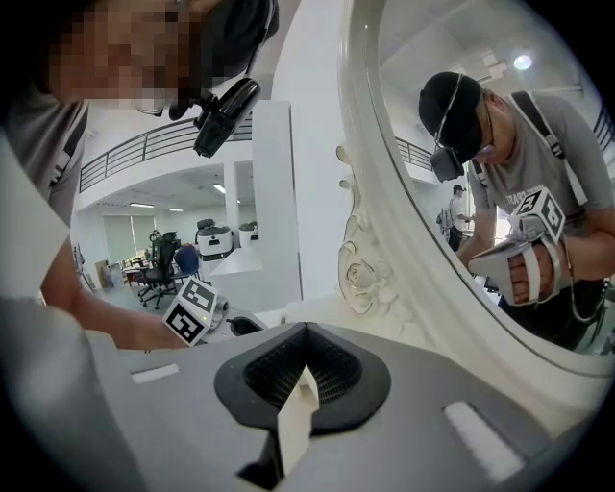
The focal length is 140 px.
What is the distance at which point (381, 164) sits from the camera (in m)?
0.160

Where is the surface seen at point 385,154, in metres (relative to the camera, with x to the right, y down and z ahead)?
(0.103, -0.125, 0.161)

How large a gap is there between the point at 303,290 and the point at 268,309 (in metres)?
0.300

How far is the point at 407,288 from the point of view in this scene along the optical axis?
135 millimetres

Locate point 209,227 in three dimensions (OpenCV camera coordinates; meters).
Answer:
(-1.583, -0.325, 2.046)

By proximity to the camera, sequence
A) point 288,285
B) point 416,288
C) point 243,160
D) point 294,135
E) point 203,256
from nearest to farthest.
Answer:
point 416,288 < point 294,135 < point 288,285 < point 203,256 < point 243,160

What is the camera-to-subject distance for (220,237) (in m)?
2.052

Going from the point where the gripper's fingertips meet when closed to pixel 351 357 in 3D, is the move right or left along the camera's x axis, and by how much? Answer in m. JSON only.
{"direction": "right", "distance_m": 0.028}

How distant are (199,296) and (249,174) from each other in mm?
3996

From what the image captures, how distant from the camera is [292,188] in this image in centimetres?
90.2

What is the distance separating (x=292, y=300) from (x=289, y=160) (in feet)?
3.221

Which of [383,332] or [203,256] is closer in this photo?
[383,332]

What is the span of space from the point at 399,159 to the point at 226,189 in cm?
316.6

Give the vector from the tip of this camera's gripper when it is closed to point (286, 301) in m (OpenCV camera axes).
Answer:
(-0.153, 0.349, 0.936)

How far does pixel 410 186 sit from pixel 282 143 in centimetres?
95.5

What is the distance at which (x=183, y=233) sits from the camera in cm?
475.9

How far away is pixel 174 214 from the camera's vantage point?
463.8 cm

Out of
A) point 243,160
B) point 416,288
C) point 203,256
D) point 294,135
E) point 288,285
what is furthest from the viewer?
point 243,160

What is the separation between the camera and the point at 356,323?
0.251 m

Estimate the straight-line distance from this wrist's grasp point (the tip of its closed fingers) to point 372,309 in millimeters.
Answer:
151

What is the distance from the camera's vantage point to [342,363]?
0.214 feet

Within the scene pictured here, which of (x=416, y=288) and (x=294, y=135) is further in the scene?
(x=294, y=135)

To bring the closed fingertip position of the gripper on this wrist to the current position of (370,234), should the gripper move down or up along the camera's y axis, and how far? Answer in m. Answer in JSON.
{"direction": "up", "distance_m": 0.071}

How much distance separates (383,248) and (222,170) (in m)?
3.874

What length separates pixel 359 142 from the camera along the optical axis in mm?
176

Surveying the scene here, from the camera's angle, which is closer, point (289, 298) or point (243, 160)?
point (289, 298)

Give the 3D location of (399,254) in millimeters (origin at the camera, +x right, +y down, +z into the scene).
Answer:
(99, 7, 143)
